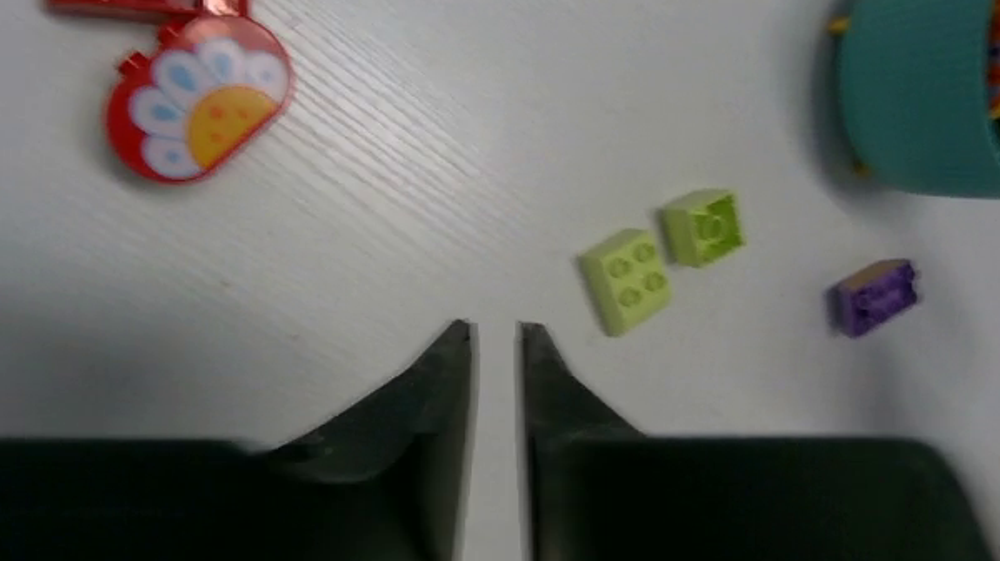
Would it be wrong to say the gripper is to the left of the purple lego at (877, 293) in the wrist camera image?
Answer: no
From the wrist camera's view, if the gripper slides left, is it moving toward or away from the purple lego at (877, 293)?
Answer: away from
